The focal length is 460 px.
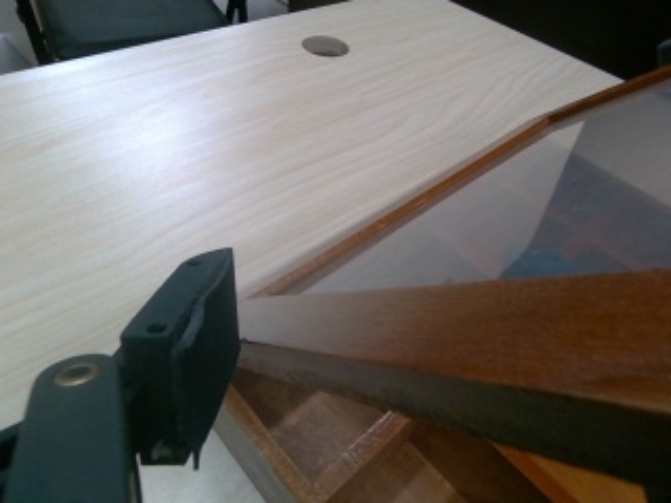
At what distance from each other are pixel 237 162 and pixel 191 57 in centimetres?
16.6

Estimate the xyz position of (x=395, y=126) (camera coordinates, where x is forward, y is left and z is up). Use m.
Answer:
(0.382, -0.050, 0.105)

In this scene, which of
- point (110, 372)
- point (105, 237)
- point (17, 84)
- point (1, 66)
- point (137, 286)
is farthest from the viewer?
point (1, 66)

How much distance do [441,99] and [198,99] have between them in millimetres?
219

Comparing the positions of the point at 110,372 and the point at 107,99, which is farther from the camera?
the point at 107,99

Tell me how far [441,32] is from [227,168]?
1.175 ft

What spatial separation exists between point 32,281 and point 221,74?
0.25m

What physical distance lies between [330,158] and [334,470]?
24.1 centimetres

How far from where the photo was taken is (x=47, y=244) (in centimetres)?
25.3

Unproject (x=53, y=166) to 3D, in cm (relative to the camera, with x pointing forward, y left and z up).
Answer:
(29.6, 18.9, 5.7)

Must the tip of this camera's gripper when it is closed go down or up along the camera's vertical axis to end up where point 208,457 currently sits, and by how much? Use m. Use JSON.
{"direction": "down", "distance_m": 0.081}

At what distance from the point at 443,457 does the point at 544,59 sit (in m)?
0.49

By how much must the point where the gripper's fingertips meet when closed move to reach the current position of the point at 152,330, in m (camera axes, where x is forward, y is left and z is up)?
(-0.036, 0.039, -0.007)

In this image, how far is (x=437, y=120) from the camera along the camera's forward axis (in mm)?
398

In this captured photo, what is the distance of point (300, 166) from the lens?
1.082 feet

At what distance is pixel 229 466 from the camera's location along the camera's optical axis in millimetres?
188

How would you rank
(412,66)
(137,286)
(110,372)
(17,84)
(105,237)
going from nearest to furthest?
(110,372)
(137,286)
(105,237)
(17,84)
(412,66)

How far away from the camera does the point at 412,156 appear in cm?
35.7

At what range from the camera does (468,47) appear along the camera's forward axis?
0.52m

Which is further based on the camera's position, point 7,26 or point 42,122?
point 7,26

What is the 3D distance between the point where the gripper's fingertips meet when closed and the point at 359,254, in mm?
107

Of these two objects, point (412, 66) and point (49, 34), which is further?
point (49, 34)

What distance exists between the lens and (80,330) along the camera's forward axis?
22.1cm

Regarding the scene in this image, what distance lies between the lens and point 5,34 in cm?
129.9

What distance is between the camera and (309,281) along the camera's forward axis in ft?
0.65

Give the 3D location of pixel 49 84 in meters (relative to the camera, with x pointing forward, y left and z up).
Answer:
(0.361, 0.234, 0.136)

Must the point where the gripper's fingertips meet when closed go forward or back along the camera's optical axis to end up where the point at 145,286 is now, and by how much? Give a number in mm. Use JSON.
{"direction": "forward", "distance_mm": 130}
